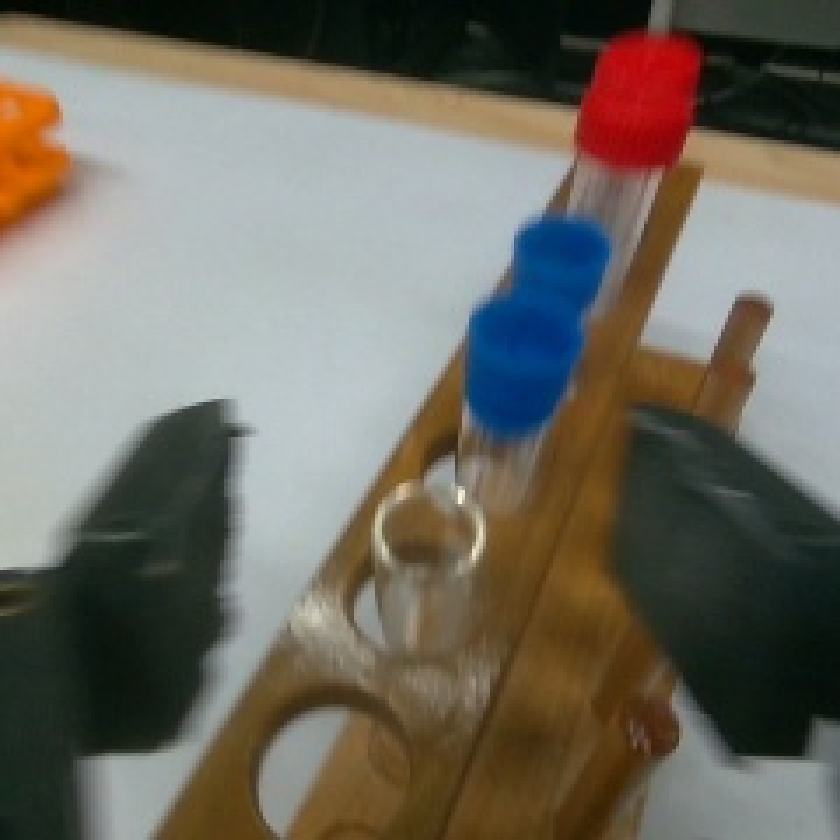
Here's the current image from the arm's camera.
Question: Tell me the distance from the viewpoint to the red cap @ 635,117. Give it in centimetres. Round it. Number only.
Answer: 14

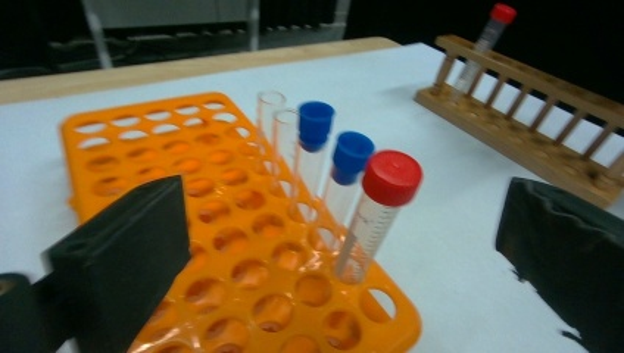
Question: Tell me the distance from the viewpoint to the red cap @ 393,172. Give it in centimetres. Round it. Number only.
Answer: 11

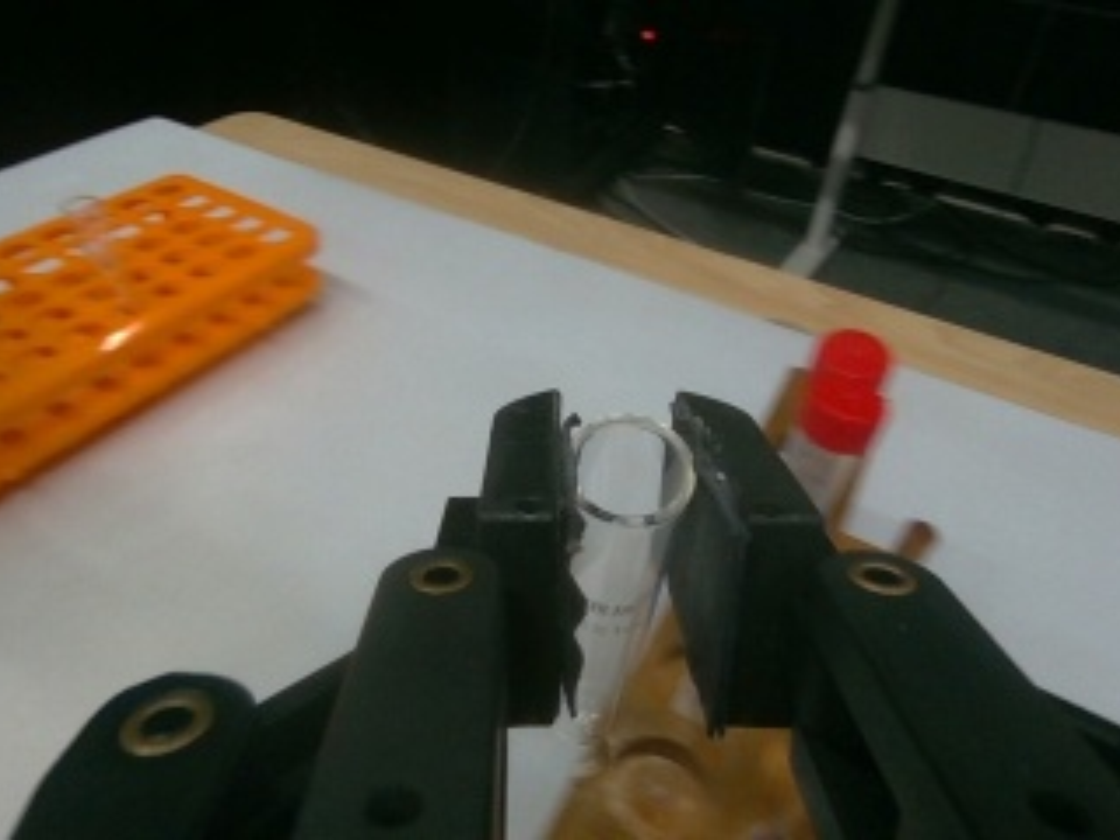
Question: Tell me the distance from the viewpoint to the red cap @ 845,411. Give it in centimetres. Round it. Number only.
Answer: 18

